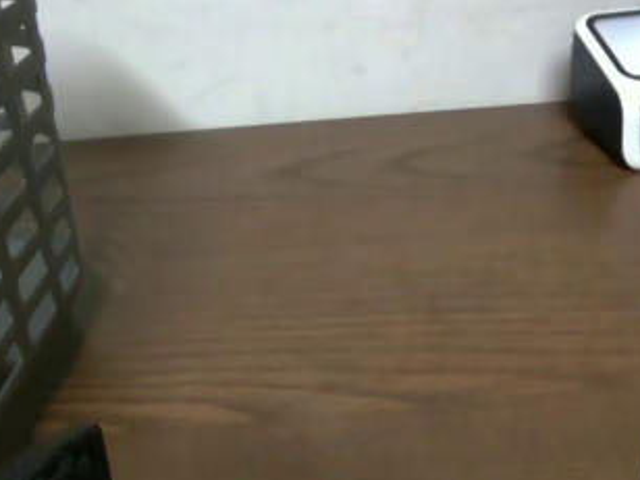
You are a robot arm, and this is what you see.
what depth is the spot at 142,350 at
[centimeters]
37.3 cm.
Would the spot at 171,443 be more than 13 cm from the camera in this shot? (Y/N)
Y.
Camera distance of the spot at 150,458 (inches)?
12.2 in.
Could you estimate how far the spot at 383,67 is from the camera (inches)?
23.1 in.
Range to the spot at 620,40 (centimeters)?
49.6 cm.
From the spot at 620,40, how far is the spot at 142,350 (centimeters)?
40.7 cm.
